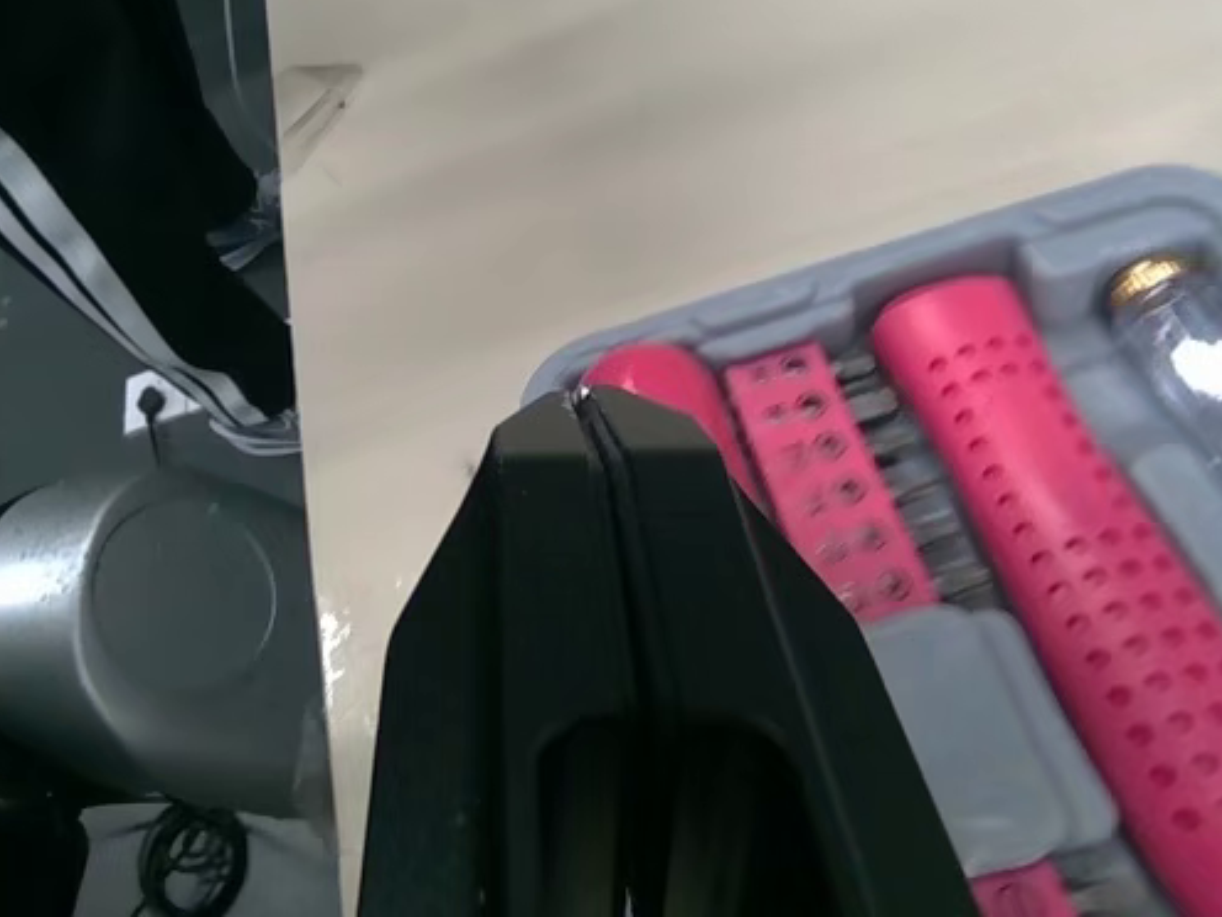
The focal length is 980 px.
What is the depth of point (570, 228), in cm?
21.5
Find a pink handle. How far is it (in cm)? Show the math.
Position in the image: (1161, 693)
Edge pixels: (1030, 634), (1178, 556)
Apparent span = √((1178 - 1030)² + (634 - 556)²) = 167 px
Actual span ≈ 2.2 cm
Distance from the camera = focal length · actual span / apparent span = 980 · 2.2 / 167 = 12.9 cm
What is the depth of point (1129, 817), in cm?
11.8
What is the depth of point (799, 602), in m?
0.065
